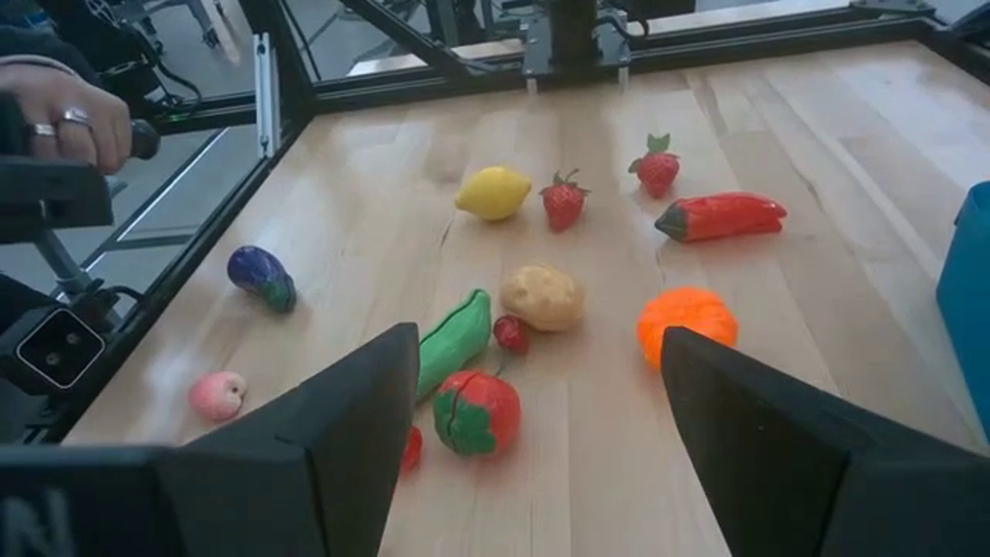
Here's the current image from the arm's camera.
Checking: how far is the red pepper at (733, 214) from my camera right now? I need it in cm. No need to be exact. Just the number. 35
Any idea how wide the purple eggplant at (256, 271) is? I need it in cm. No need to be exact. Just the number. 3
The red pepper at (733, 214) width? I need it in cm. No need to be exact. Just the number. 3
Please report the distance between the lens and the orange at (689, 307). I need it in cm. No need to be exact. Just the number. 27
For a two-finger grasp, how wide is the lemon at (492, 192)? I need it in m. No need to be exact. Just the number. 0.05
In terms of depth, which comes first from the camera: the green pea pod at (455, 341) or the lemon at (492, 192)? green pea pod
